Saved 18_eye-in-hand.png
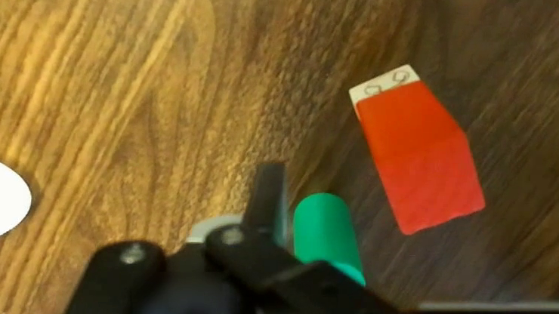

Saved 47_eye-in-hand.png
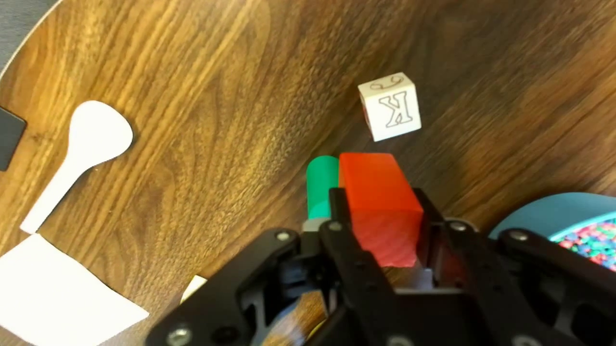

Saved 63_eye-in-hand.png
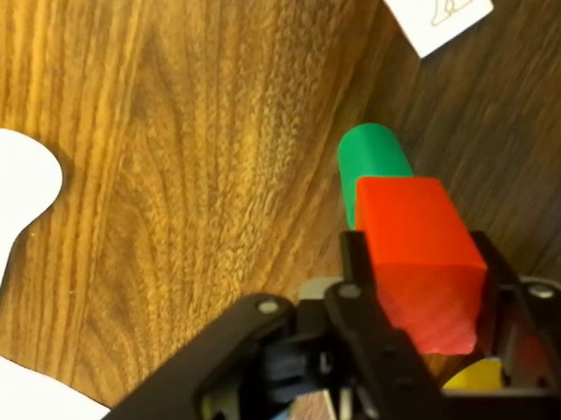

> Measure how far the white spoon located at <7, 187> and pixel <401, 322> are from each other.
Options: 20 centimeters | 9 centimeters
20 centimeters
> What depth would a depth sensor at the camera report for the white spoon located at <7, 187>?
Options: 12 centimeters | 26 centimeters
26 centimeters
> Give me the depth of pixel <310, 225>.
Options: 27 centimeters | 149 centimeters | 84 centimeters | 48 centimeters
27 centimeters
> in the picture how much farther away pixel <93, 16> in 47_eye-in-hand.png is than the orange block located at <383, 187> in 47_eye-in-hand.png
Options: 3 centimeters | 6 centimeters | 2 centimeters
6 centimeters
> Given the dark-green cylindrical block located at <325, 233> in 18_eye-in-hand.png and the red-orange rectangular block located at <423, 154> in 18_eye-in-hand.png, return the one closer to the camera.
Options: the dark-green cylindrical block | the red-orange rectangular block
the red-orange rectangular block
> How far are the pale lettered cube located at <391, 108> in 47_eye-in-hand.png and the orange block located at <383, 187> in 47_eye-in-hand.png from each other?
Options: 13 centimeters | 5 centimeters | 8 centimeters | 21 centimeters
8 centimeters
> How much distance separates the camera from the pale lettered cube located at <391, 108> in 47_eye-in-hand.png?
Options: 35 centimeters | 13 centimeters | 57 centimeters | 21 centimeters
21 centimeters
